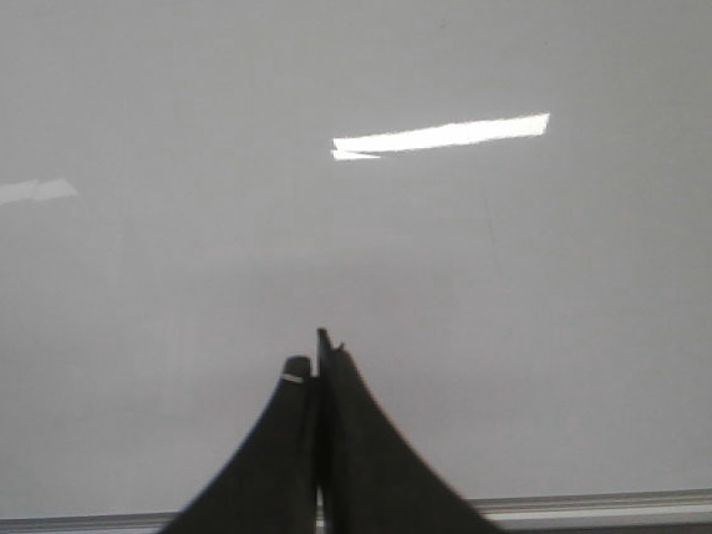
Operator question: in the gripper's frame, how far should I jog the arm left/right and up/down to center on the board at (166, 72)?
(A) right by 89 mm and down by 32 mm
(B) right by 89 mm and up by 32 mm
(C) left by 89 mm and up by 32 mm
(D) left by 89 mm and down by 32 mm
C
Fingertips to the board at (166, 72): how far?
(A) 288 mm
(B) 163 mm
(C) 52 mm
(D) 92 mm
A
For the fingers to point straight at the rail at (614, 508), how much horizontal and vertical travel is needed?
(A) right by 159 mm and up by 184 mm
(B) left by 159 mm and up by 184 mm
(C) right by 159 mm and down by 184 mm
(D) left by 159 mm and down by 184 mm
C
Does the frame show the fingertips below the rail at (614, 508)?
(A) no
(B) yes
A
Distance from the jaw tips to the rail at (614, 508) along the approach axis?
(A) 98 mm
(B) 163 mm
B
